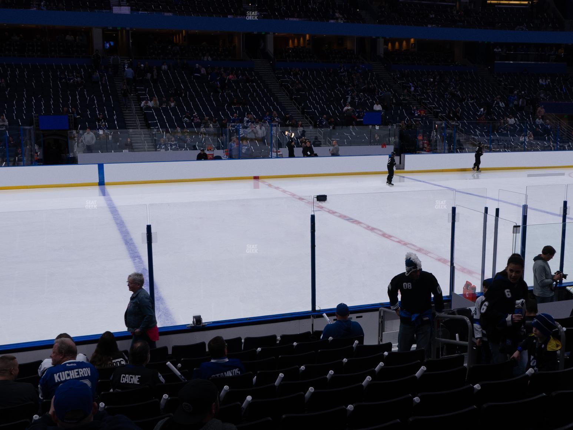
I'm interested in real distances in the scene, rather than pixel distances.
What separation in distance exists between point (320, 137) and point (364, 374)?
20.3 meters

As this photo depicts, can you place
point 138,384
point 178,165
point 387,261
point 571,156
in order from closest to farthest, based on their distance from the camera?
point 138,384 → point 387,261 → point 178,165 → point 571,156

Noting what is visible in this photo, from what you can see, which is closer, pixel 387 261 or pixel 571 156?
pixel 387 261

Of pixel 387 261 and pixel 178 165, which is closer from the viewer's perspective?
pixel 387 261

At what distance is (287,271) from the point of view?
863 centimetres

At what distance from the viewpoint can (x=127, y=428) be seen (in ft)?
10.7

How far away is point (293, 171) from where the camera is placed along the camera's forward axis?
24342mm

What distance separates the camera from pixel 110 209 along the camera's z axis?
944cm

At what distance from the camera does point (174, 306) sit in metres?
8.45

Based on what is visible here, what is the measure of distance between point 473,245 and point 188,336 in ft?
12.9

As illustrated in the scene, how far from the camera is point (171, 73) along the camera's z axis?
33.4m

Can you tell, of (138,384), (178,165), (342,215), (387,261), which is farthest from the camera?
(178,165)

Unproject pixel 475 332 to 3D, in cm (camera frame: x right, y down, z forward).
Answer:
(176, 110, 605)

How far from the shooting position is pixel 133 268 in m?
8.56

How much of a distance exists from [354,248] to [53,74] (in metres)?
23.6

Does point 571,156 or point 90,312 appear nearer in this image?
point 90,312

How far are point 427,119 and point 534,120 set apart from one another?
17.5 ft

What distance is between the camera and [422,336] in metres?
6.75

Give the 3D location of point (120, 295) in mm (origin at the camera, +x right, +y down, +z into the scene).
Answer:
(-2194, 1069, 9032)

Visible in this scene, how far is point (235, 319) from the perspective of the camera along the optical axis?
8338 mm

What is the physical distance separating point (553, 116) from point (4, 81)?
80.0 feet

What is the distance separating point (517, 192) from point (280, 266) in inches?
453

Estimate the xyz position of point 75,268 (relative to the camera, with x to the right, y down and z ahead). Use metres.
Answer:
(-2.59, 0.66, 8.42)
